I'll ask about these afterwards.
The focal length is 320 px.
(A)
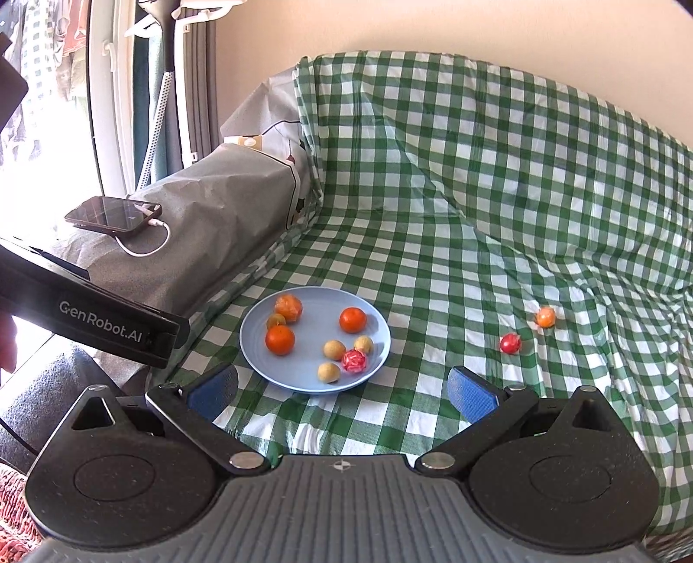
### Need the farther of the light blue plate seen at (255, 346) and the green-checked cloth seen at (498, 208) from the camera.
green-checked cloth

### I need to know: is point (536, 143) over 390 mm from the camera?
Yes.

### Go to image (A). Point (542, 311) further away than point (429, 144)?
No.

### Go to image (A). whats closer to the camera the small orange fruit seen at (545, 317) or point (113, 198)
point (113, 198)

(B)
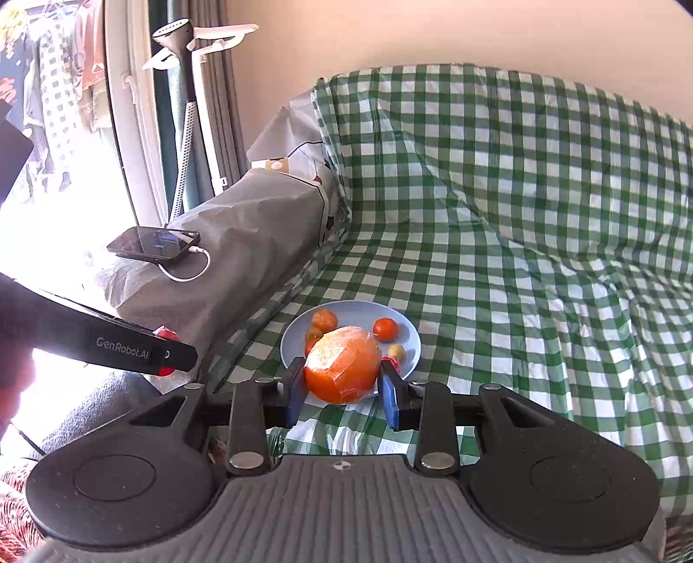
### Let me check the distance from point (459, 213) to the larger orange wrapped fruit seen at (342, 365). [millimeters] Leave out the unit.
655

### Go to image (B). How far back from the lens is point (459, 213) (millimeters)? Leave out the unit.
688

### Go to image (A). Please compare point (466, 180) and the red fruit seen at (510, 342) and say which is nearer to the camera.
red fruit seen at (510, 342)

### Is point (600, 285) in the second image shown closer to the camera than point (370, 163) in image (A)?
Yes.

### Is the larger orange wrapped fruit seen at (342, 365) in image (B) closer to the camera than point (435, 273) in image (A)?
Yes.

